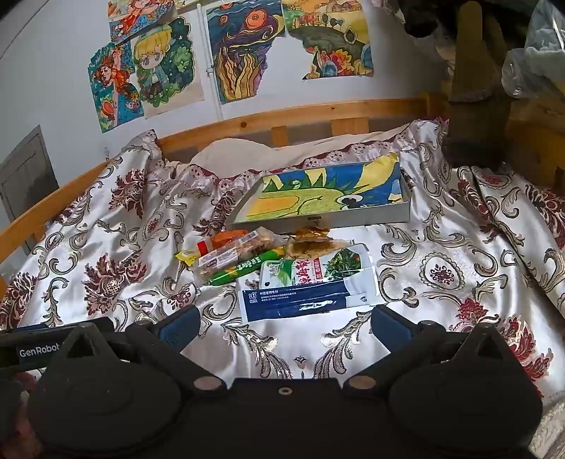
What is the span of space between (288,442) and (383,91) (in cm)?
93.9

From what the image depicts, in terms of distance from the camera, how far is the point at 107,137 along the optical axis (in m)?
0.867

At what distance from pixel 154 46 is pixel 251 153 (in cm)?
59.0

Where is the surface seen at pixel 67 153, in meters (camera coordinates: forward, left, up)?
(0.906, 1.071, 0.440)

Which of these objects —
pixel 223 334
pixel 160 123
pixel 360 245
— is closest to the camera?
pixel 223 334

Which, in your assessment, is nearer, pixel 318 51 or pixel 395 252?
pixel 395 252

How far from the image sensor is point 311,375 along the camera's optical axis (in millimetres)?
240

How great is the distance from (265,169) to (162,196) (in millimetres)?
308

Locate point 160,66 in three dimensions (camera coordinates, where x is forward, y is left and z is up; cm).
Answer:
(71.7, 45.4, 64.1)

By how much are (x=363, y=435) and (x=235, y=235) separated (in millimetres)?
430

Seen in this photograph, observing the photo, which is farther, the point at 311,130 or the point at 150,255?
the point at 311,130

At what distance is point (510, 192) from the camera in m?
0.305

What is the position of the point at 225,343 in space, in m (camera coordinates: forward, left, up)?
(0.286, 0.071, -0.116)

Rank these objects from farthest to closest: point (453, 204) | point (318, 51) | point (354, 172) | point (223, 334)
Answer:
point (318, 51), point (354, 172), point (453, 204), point (223, 334)

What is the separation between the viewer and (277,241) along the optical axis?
424 mm

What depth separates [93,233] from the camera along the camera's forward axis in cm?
45.5

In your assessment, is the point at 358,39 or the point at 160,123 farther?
the point at 160,123

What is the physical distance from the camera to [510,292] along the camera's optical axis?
0.746 ft

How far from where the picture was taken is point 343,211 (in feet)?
1.429

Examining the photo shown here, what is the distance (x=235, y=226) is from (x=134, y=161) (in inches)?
16.76

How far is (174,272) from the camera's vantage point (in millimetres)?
446

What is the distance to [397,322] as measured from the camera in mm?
97

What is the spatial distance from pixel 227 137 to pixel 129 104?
46.0 cm
